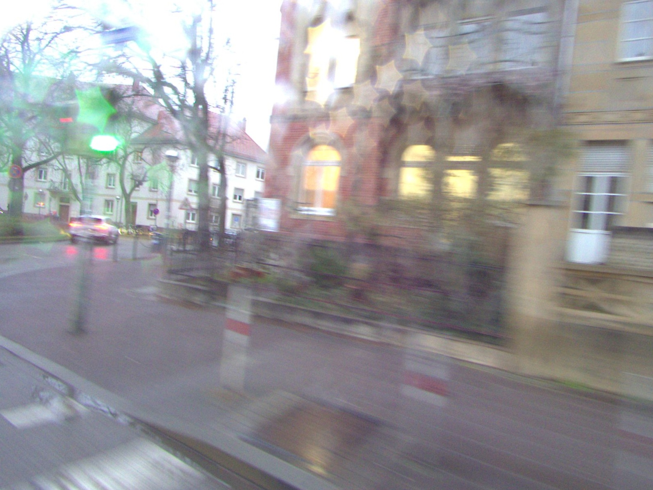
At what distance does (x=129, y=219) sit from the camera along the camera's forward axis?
43.1 metres

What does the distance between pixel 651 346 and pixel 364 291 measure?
13.9ft

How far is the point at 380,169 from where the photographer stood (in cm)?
1218

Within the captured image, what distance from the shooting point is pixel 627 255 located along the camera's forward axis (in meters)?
7.46

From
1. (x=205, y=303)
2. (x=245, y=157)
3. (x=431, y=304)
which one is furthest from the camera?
(x=245, y=157)

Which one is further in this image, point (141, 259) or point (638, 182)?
point (141, 259)

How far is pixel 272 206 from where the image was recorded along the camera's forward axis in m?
11.8

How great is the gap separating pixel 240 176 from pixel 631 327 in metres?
48.0

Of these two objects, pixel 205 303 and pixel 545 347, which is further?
pixel 205 303

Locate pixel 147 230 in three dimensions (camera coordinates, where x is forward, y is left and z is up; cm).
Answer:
(4693, 2018, 161)

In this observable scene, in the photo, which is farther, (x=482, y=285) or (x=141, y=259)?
(x=141, y=259)

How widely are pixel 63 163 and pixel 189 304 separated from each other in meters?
53.4

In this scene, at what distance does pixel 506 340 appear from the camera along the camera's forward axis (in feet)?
16.5

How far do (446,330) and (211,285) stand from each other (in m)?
4.33

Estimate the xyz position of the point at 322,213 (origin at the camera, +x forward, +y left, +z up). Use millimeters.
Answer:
(13354, 112, 1007)

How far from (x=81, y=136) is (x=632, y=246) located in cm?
936

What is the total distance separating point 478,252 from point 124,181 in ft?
143

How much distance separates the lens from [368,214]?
33.3 ft

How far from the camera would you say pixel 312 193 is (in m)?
13.7

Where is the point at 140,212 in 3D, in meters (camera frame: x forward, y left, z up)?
(47.52, 21.23, 3.51)

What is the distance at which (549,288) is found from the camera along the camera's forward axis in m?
4.62

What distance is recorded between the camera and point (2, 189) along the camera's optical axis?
51281 millimetres

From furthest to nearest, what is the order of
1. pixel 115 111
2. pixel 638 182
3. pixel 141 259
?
pixel 141 259, pixel 638 182, pixel 115 111
